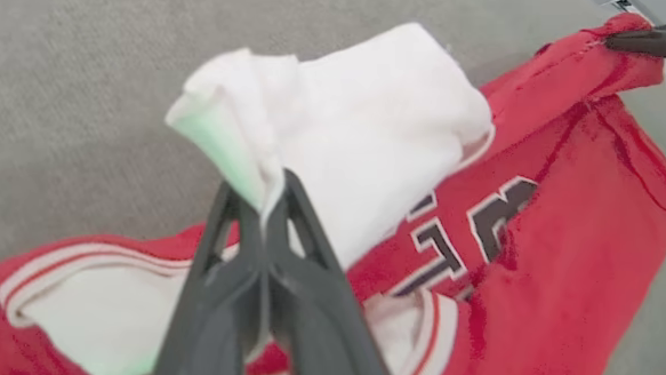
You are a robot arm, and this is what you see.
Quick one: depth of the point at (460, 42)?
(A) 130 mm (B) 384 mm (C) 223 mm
(B)
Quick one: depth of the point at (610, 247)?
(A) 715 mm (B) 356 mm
(B)
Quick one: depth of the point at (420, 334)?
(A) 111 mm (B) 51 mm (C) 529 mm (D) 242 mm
(D)
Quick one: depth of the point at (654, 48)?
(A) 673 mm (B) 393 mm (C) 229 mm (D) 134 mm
(B)
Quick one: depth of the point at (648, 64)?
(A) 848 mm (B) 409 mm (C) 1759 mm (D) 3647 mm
(B)
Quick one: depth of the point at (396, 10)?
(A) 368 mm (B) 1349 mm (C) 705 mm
(A)
